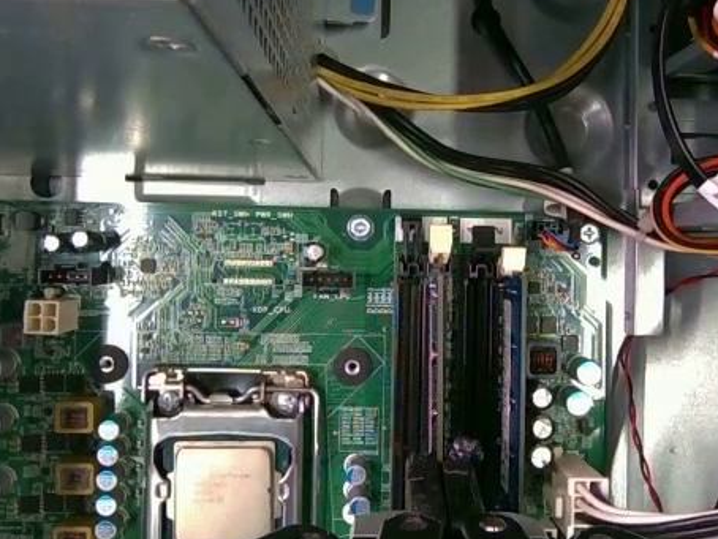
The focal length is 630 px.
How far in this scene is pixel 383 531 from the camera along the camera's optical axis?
110 mm

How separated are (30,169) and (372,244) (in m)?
0.104

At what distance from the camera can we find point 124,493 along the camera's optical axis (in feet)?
0.649

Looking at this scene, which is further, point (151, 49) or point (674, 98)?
point (674, 98)

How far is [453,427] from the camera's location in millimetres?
191

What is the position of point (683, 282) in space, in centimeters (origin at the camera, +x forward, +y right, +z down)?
(20.8, 11.2, 0.4)

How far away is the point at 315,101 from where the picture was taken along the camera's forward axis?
0.178m

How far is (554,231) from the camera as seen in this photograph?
0.640 ft

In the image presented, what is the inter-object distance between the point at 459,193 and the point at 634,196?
0.192ft

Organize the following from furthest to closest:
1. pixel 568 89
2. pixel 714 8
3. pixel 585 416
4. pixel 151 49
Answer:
pixel 585 416 → pixel 568 89 → pixel 714 8 → pixel 151 49

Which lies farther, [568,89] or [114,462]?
[114,462]

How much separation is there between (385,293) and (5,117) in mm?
115

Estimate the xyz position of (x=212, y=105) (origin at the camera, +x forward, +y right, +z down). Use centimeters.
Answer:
(9.9, -2.3, -2.6)

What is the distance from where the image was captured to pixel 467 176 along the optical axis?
7.65 inches

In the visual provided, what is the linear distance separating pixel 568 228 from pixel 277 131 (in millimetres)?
113

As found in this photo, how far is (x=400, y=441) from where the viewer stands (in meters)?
0.192

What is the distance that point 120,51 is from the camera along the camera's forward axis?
0.072 m

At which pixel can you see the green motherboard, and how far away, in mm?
(261, 291), 198 mm
